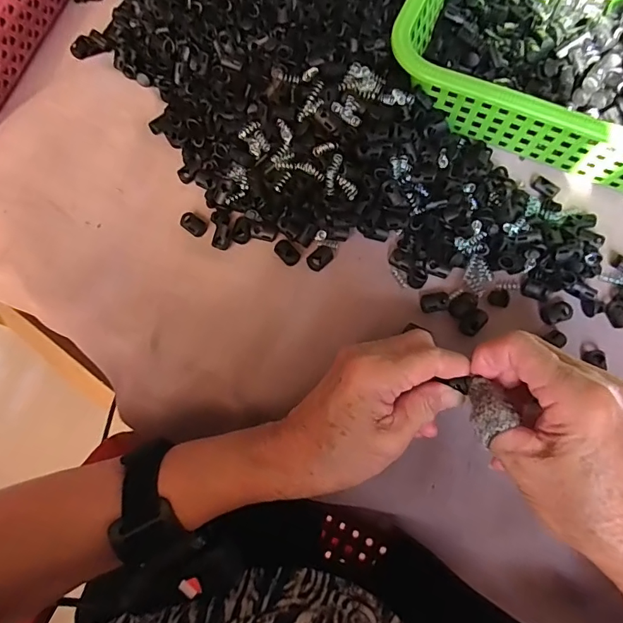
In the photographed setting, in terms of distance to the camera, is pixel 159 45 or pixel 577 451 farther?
pixel 159 45

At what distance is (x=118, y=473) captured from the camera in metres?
0.27

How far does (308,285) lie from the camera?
339mm

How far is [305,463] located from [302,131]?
231 mm

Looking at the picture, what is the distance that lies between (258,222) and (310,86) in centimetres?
11.0

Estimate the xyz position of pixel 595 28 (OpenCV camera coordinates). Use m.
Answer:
(0.227, -0.227, 0.349)

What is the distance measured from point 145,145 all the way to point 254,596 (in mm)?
355

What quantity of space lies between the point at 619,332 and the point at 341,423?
0.762 feet

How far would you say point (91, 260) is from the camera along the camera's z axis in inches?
13.66

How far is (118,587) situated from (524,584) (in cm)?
26.8

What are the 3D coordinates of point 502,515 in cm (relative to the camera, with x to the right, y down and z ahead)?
(12.0, 12.8, 29.0)

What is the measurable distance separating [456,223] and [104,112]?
0.983 ft

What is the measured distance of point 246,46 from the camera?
1.175 ft

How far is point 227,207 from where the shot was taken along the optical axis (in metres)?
0.35

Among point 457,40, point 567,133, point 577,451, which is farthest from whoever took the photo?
point 457,40

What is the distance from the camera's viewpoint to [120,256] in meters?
0.35

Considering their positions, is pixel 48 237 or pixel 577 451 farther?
pixel 48 237

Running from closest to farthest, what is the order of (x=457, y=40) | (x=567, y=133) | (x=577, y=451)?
(x=577, y=451), (x=567, y=133), (x=457, y=40)

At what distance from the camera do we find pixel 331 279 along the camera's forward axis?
0.34 meters

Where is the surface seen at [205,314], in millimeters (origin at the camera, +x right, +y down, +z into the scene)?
(-79, 2, 333)

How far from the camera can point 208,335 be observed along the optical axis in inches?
12.90

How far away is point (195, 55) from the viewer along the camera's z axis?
374mm
